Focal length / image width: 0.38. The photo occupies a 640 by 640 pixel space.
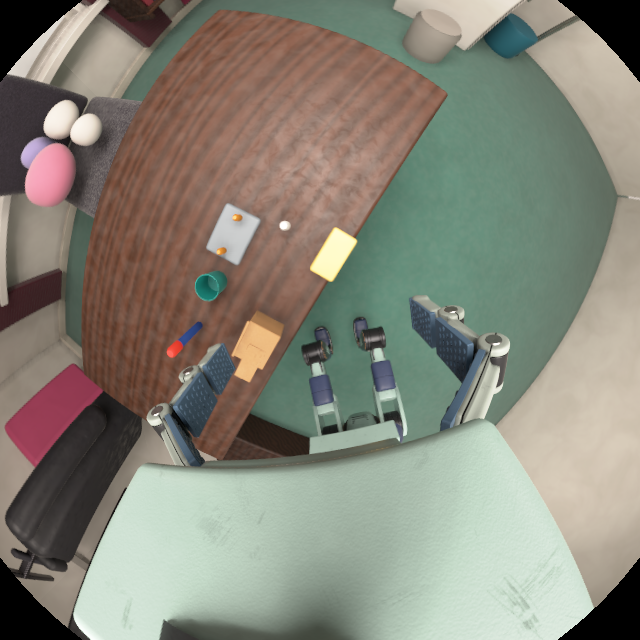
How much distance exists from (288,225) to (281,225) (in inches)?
0.70

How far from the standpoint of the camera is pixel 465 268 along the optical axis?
4.435 ft

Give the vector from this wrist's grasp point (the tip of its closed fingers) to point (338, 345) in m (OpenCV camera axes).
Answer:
(0.122, 0.154, 1.377)

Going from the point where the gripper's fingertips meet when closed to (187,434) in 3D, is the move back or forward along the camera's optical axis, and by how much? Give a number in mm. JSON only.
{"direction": "back", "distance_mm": 61}

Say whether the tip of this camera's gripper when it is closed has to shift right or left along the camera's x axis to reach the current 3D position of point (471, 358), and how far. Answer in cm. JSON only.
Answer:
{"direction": "right", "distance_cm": 7.1}

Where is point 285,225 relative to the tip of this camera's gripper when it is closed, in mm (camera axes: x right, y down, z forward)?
(-80, -237, 369)

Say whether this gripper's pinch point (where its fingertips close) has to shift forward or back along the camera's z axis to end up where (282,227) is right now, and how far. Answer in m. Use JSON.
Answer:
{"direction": "forward", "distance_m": 0.370}

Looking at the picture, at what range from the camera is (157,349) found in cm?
71.6

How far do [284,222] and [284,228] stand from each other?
0.015 m

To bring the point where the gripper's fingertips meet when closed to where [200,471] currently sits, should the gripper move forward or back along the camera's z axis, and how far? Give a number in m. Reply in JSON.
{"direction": "back", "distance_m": 0.126}

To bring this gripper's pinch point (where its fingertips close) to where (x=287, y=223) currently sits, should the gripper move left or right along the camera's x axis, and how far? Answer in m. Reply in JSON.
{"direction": "left", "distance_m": 0.076}

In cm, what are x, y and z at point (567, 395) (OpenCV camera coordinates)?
(232.1, 70.8, 130.5)

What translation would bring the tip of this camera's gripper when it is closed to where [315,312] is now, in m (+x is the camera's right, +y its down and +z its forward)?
(-0.025, -0.057, 1.289)

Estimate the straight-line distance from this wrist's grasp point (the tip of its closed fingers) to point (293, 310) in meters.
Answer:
0.505

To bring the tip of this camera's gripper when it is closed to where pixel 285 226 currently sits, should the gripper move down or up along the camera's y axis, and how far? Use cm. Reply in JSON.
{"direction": "up", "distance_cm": 23.4}

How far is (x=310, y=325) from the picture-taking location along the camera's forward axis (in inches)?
58.72

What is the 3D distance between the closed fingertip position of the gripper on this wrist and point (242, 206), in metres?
0.534

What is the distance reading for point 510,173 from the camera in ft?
3.535

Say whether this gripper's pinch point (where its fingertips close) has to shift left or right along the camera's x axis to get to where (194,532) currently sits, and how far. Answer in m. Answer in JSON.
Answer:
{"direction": "left", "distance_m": 0.022}

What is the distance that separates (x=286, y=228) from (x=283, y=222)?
0.017 metres
